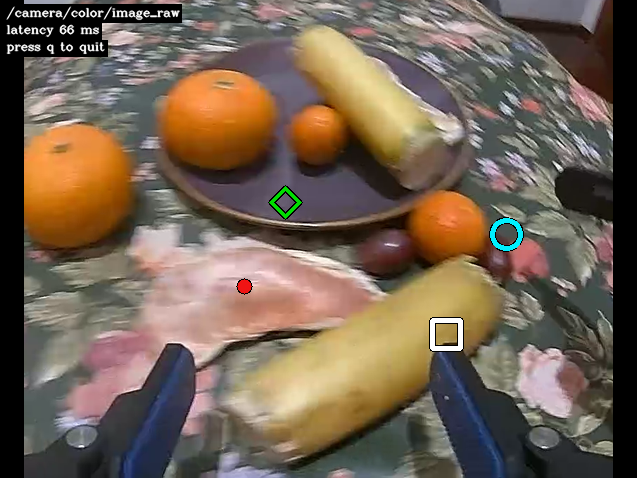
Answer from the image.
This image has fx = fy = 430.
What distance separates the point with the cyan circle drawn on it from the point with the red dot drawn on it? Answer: 13.9 centimetres
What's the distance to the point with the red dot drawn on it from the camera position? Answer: 17.3 centimetres
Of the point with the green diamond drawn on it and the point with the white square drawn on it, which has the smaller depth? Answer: the point with the white square drawn on it
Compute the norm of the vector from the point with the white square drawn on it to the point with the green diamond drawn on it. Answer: 11.2 centimetres
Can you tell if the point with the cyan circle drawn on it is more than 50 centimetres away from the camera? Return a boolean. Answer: false
